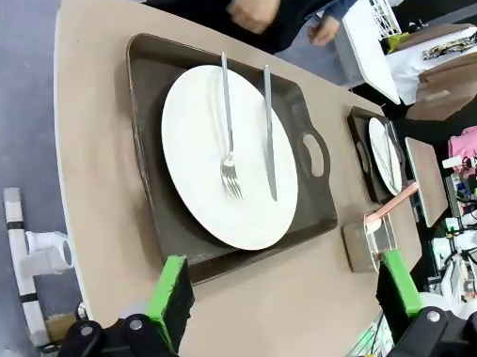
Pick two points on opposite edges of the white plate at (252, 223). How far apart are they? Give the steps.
True span: about 25.1 cm
Opposite edges: (186, 71), (272, 243)
Apparent span = sqrt((272 - 186)^2 + (243 - 71)^2) = 192 px
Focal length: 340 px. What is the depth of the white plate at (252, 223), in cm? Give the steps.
Depth = focal length * true span / apparent span = 340 * 25.1 / 192 = 44.4 cm
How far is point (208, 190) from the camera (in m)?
0.395
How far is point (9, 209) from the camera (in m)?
0.850
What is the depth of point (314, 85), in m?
0.782
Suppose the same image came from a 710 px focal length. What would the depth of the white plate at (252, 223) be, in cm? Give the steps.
Depth = focal length * true span / apparent span = 710 * 25.1 / 192 = 92.8 cm
